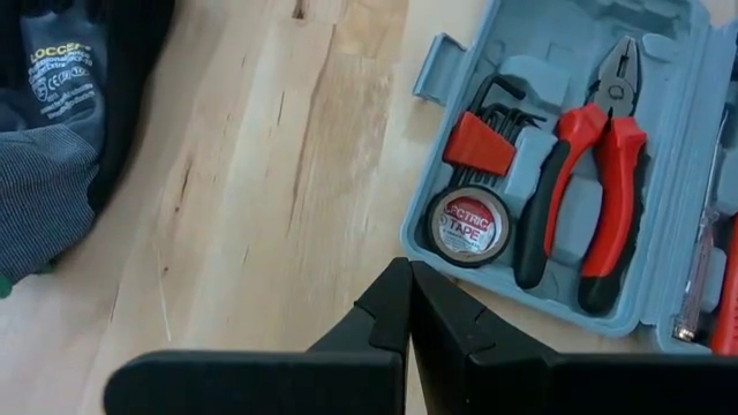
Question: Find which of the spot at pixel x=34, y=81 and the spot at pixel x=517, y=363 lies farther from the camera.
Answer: spot at pixel x=34, y=81

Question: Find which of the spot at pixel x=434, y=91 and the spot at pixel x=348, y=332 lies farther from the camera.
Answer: spot at pixel x=434, y=91

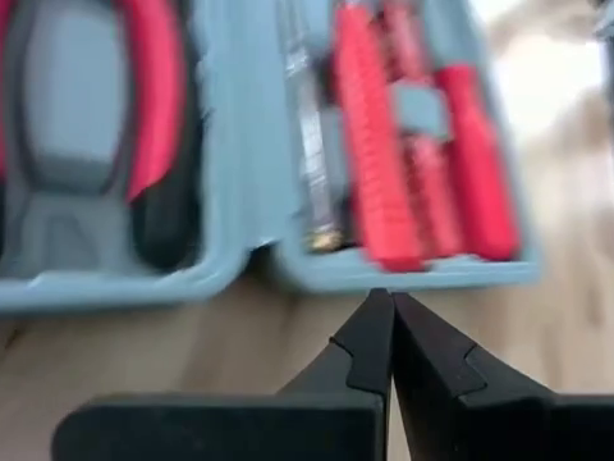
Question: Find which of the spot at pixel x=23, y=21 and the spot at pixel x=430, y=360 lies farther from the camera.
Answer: spot at pixel x=23, y=21

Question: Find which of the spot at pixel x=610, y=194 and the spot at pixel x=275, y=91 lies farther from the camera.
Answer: spot at pixel x=610, y=194

